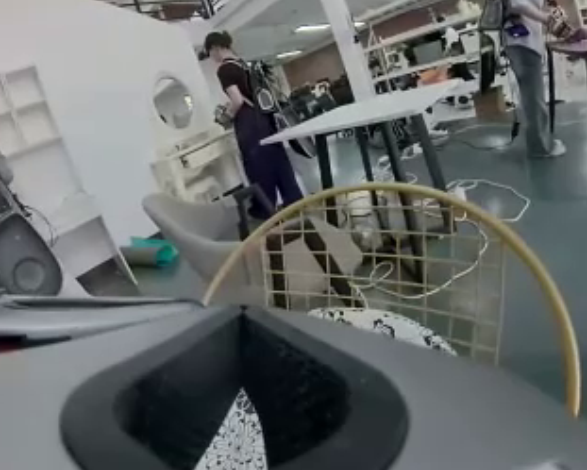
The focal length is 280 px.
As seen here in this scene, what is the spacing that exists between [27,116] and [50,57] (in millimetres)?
533

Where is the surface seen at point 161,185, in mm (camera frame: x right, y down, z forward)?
(-1186, -413, 2363)

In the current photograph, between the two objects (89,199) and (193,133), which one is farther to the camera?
(193,133)

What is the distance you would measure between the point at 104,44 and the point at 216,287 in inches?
101.53

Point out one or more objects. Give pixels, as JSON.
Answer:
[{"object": "cushion", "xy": [399, 335]}]

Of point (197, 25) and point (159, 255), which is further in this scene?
point (197, 25)

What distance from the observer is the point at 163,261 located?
2.015 meters

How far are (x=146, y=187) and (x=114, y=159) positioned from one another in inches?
15.31

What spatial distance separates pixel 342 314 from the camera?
46.2cm

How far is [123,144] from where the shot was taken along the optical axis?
6.690 feet

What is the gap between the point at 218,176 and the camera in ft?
8.923

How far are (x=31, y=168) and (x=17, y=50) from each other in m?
0.960

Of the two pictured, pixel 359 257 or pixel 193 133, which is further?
pixel 193 133

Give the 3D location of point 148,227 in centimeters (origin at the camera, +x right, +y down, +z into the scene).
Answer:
(-128.4, -2.9, 234.9)

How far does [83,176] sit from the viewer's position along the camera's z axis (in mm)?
1803

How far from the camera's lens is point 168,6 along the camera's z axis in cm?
363.4

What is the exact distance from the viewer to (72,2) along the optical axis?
1460mm

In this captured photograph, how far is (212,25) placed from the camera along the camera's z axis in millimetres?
3812
